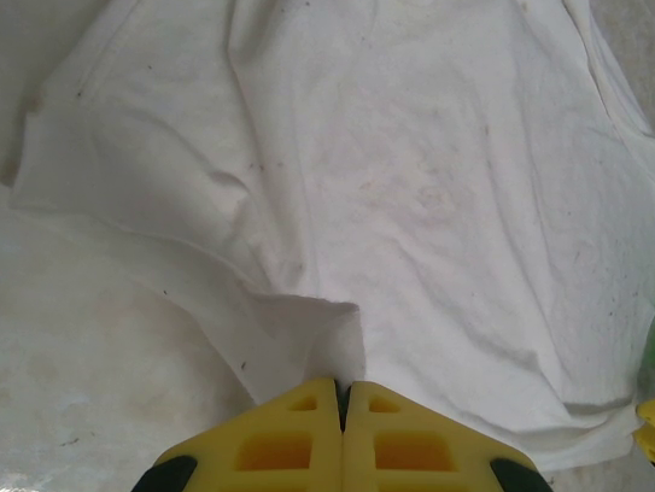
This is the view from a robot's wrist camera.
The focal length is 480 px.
Query: Quick one: depth of point 559,224, in inches? Tell me briefly.
Result: In camera coordinates, point 559,224 has a depth of 16.0 in.
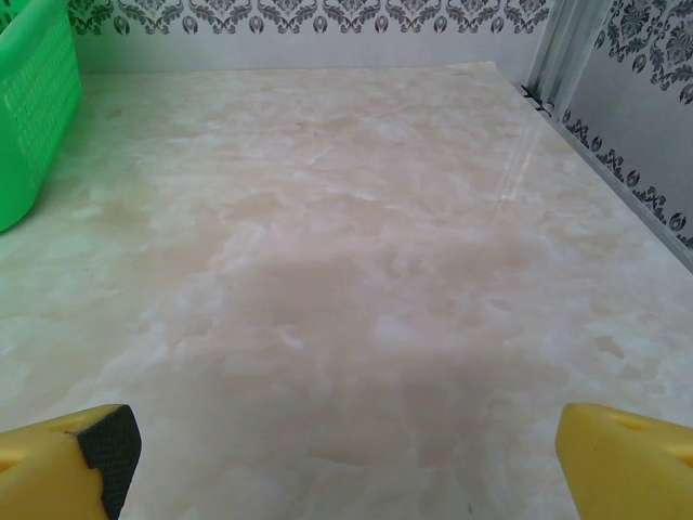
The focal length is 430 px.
Query: Quick one: depth of point 361,125, in inches? Tell me briefly.
Result: In camera coordinates, point 361,125 has a depth of 13.9 in.
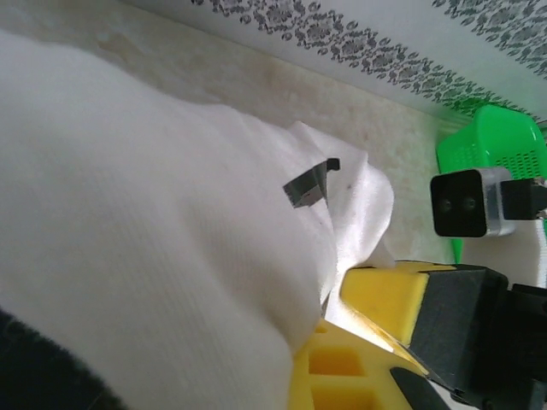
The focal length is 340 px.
Query: Quick one: depth of point 521,396, in inches? Tell me briefly.
Result: In camera coordinates, point 521,396 has a depth of 5.7 in.
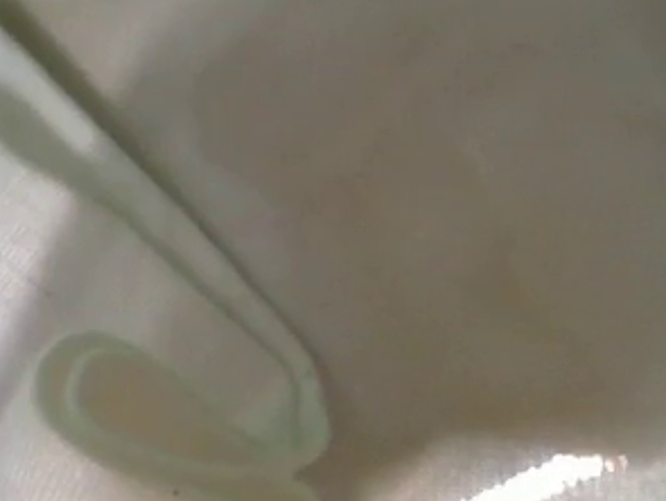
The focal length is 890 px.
Query: Quick one: depth of point 425,231, in inches? Tell me briefly.
Result: In camera coordinates, point 425,231 has a depth of 3.6 in.
